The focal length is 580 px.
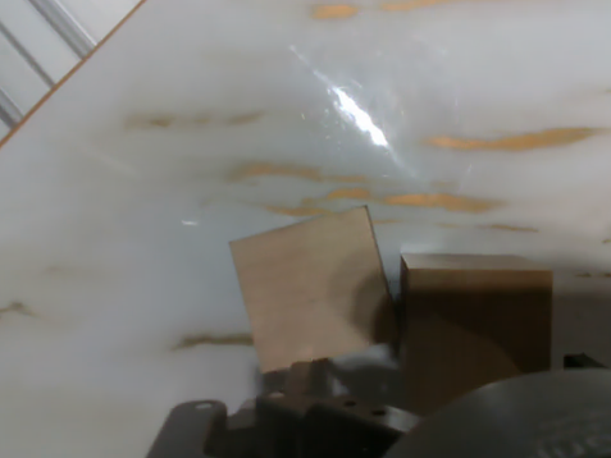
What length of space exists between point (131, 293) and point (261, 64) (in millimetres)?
116

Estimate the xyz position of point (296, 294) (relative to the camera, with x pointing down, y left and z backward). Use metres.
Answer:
(0.023, 0.003, -0.202)

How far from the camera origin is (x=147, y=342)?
0.262 meters

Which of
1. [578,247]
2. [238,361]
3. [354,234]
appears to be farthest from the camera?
[238,361]

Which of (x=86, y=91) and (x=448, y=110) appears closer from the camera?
(x=448, y=110)

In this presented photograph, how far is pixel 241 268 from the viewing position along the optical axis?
0.671ft

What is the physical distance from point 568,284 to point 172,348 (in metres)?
0.173

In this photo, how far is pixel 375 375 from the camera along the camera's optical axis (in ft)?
0.824

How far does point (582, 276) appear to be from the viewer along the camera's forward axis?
0.237 meters

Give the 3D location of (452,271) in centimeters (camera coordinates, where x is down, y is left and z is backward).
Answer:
(1.5, -5.0, -19.5)

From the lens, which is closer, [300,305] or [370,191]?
[300,305]

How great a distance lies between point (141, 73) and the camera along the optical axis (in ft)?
0.843

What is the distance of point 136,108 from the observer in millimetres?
258

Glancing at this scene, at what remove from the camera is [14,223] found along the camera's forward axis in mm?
268

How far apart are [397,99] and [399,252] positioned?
0.065m

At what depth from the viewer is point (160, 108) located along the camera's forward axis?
0.256m

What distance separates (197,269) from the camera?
25.8cm

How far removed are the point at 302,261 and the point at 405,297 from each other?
3.9 centimetres

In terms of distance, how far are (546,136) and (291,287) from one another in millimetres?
124

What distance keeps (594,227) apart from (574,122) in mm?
44

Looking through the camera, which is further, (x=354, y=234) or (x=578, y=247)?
(x=578, y=247)

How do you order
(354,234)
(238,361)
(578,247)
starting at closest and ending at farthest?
(354,234) < (578,247) < (238,361)

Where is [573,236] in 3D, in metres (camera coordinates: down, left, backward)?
(0.003, -0.111, -0.236)
